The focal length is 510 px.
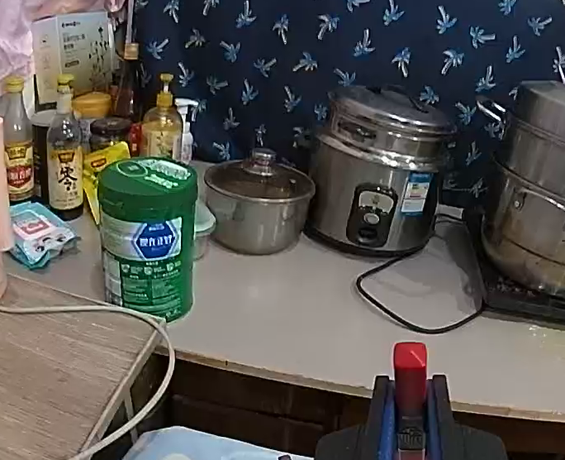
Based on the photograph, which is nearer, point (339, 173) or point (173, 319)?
point (173, 319)

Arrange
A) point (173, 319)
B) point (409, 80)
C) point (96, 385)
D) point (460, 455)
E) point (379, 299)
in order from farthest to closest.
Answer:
point (409, 80) > point (379, 299) > point (173, 319) > point (96, 385) > point (460, 455)

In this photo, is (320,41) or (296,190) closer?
(296,190)

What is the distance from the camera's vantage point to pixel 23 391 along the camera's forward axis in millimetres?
476

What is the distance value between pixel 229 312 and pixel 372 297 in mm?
226

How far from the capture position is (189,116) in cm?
112.0

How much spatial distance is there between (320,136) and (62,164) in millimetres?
457

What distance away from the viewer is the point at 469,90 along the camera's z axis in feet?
3.20

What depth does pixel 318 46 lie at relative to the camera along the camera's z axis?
1.02 meters

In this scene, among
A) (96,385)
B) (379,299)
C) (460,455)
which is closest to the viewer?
(460,455)

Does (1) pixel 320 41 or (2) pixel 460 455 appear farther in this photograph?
(1) pixel 320 41

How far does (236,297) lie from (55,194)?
398 mm

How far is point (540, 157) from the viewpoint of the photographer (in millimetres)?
685

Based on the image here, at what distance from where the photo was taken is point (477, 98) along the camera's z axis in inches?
38.56

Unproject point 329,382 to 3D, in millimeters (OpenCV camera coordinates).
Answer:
(52, 183, 593)

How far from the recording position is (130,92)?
3.171 ft

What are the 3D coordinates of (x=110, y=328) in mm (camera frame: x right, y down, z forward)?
(-216, 114, 593)

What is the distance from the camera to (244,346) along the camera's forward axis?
637 millimetres

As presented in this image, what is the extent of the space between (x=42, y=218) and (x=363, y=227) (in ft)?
1.81

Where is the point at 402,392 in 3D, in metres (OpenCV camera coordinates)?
(0.027, 0.037, 0.110)

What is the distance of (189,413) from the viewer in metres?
0.81

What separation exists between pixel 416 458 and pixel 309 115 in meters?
1.03

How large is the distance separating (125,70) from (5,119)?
0.27 metres
